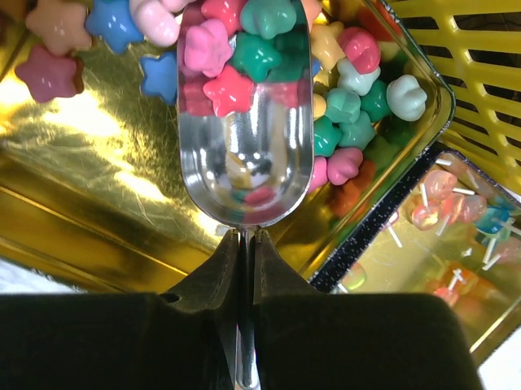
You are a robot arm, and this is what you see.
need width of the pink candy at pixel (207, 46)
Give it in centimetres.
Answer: 2.0 cm.
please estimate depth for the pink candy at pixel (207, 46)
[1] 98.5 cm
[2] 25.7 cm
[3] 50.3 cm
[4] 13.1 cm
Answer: 4
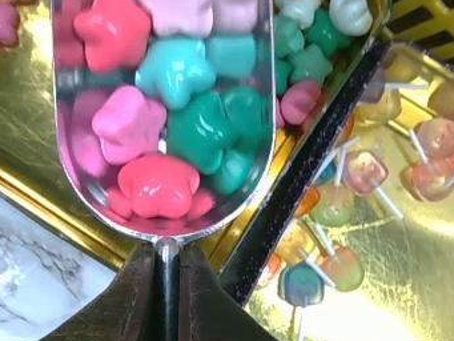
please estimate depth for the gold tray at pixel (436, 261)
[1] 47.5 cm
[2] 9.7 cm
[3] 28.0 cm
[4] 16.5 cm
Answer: 3
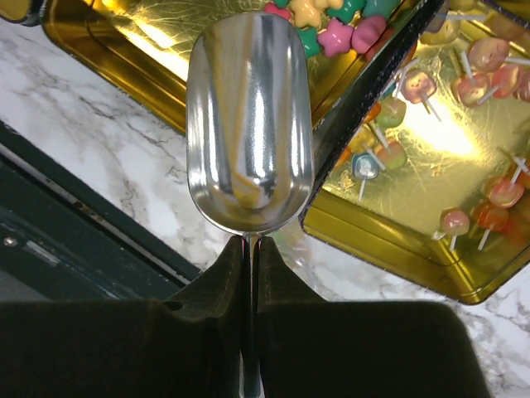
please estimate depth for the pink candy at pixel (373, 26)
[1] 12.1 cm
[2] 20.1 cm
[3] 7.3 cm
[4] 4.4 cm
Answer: 2
